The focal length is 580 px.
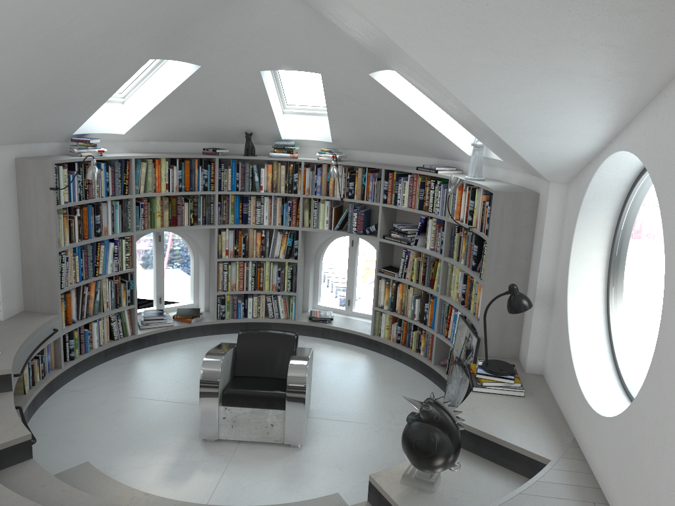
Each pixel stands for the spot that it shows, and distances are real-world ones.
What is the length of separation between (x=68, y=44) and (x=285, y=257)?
3.55 meters

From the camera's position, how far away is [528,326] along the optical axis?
4513 mm

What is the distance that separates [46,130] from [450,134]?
357 centimetres

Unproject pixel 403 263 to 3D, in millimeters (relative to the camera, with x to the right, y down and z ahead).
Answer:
(687, 291, 6123)

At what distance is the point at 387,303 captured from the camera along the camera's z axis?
6325 mm

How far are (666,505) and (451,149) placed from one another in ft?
12.4

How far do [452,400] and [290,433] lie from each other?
4.67 ft

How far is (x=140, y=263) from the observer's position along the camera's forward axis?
2350 cm

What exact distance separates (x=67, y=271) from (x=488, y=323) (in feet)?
12.2

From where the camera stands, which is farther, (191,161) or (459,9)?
(191,161)

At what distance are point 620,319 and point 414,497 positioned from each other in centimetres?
1435

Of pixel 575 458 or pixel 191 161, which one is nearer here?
pixel 575 458

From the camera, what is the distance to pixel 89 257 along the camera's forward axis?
5.53 metres

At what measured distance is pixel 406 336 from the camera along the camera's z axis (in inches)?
245

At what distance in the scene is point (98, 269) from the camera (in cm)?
565

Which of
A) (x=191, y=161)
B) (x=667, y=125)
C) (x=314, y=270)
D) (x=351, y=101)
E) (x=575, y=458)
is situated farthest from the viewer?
(x=314, y=270)

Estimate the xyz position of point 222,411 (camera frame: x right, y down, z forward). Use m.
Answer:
(-0.89, 1.36, 4.51)

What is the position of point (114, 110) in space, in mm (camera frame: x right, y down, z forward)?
(-2196, -1232, 5750)

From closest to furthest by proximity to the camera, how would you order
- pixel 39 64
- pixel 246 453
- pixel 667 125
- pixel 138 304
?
pixel 667 125 < pixel 39 64 < pixel 246 453 < pixel 138 304

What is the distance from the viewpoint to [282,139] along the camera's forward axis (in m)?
6.62

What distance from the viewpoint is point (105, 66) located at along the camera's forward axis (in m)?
4.35

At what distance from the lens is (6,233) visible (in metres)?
4.93

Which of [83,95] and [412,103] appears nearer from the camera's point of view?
[83,95]
